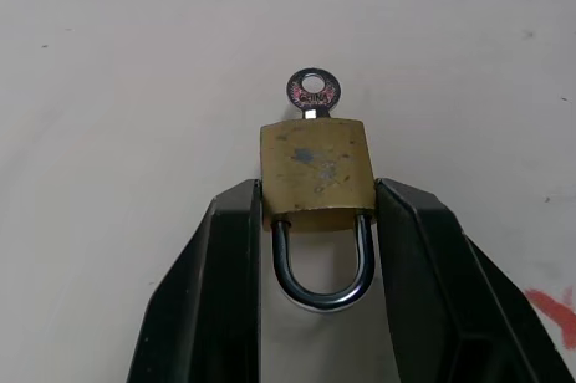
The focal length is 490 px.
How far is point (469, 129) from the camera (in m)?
0.116
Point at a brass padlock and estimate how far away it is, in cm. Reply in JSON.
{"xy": [319, 189], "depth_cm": 9.3}
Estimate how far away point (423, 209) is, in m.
0.078
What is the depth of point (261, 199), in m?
0.095
